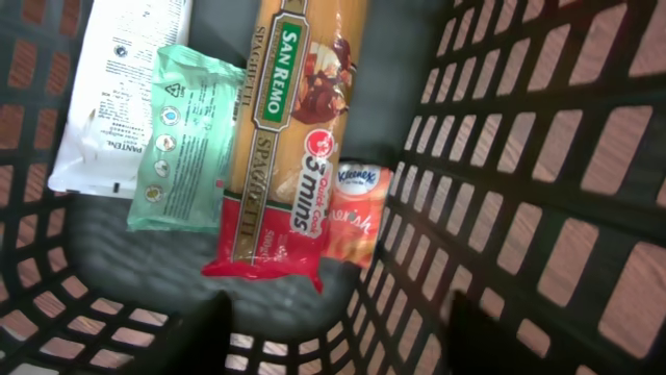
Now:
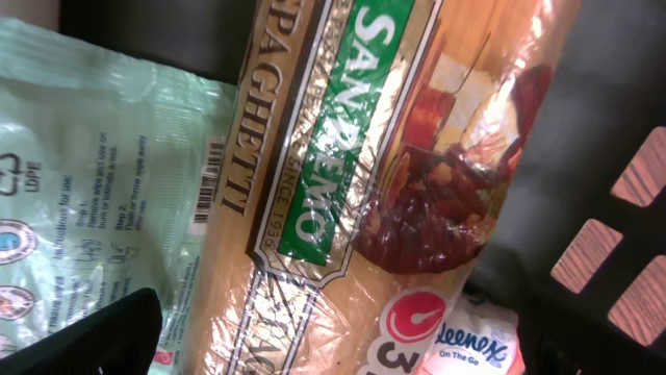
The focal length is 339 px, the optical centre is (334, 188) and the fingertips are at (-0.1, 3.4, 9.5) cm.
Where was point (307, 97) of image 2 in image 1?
[269, 61]
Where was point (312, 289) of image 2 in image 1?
[276, 133]
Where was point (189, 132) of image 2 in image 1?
[230, 84]
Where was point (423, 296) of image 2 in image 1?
[320, 133]
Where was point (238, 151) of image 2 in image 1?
[247, 83]
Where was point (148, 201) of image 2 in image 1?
[216, 106]
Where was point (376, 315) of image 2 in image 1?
[302, 143]
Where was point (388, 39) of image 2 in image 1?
[294, 40]
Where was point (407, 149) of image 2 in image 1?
[306, 76]
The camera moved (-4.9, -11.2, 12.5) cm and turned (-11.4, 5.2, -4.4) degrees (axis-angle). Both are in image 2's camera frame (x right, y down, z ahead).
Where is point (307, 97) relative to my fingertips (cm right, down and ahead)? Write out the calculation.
Match in image 1: (269, 61)
Lens distortion: small
Without the rotation = (269, 61) rotated by (11.4, -5.2, 4.4) degrees = (242, -34)
Parallax in y = -34 - 97 = -131 px
Pixels from centre = -34 - 188 = -222 px
Depth = (focal length * move down - pixels from centre * move ahead) / parallax = (339 * (-11.2) - (-222) * 12.5) / (-131) = (-3796.8 - (-2775)) / (-131) = -1021.8 / (-131) = 7.8 cm
Right of the camera = (x - centre x) * depth / focal length = (307 - 334) * 7.8 / 339 = -0.6 cm
Down from the camera = (y - centre y) * depth / focal length = (97 - 188) * 7.8 / 339 = -2.1 cm
From the fingertips = (right, down, depth) - fingertips = (-0.6, -2.1, 7.8) - (-0.1, 3.4, 9.5) = (-0.5, -5.5, -1.7) cm
Is that point where the fingertips would close? no
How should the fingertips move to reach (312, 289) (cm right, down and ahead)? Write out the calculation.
Match in image 1: (276, 133)
Lens distortion: small
Without the rotation = (276, 133) rotated by (11.4, -5.2, 4.4) degrees = (247, 53)
Parallax in y = 53 - 289 = -236 px
Pixels from centre = 53 - 188 = -135 px
Depth = (focal length * move down - pixels from centre * move ahead) / parallax = (339 * (-11.2) - (-135) * 12.5) / (-236) = (-3796.8 - (-1687.5)) / (-236) = -2109.3 / (-236) = 8.9 cm
Right of the camera = (x - centre x) * depth / focal length = (312 - 334) * 8.9 / 339 = -0.6 cm
Down from the camera = (y - centre y) * depth / focal length = (289 - 188) * 8.9 / 339 = 2.7 cm
From the fingertips = (right, down, depth) - fingertips = (-0.6, 2.7, 8.9) - (-0.1, 3.4, 9.5) = (-0.5, -0.7, -0.6) cm
Is that point where the fingertips would close? yes
